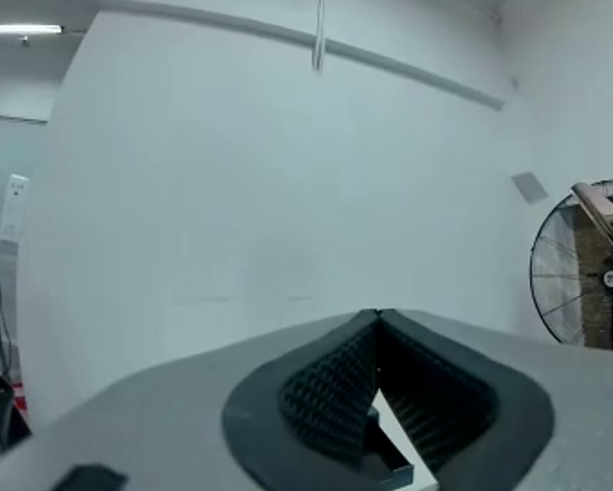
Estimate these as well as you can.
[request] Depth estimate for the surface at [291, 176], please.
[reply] Close to 102.5 centimeters.
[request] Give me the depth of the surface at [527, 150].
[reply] It's about 123.5 centimeters away.
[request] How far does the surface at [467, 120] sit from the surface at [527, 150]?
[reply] It's about 45.6 centimeters.
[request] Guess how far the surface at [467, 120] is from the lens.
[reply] Estimated at 125.0 centimeters.
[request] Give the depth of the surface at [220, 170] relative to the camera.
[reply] Roughly 97.2 centimeters from the viewpoint.
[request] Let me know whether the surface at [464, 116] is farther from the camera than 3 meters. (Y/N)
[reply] N
